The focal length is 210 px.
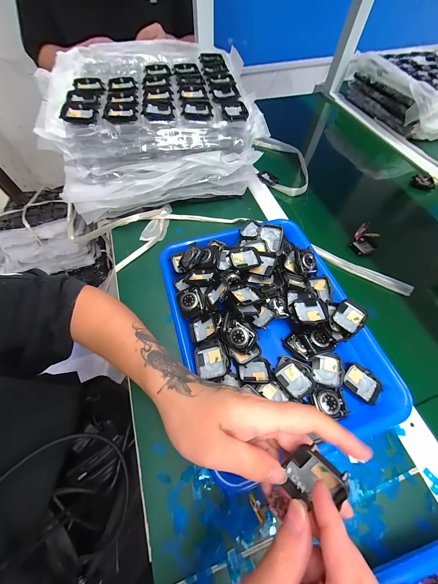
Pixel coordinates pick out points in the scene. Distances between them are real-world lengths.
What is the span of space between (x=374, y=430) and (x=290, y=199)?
1.399 ft

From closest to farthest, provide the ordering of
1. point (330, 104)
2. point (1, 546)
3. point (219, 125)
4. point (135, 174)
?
point (1, 546) → point (219, 125) → point (135, 174) → point (330, 104)

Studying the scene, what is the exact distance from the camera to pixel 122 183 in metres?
0.374

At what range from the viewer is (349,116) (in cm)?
69.5

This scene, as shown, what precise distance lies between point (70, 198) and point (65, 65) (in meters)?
0.250

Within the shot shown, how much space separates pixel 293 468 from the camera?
16.5cm

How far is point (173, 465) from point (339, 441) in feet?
0.630

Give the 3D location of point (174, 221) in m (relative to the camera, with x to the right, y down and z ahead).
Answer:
(-0.089, -0.139, 0.419)

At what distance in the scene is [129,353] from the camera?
218mm

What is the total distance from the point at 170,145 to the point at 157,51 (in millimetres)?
261

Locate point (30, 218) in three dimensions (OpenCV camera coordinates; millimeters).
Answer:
(-706, -277, 793)

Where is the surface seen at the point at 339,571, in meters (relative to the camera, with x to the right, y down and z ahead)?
(0.062, 0.145, 0.110)

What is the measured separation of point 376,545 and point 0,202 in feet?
4.998

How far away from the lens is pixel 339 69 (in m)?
0.627

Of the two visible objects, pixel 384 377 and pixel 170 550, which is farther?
pixel 384 377

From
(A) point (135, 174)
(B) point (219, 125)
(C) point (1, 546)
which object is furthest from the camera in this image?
(A) point (135, 174)

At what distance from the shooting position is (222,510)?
0.226m

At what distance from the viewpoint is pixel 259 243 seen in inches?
12.91

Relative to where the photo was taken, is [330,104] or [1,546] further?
[330,104]

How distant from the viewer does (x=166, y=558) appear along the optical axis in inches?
8.29

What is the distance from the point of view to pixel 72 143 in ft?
1.057

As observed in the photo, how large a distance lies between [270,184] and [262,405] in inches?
17.87

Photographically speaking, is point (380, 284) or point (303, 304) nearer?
point (303, 304)
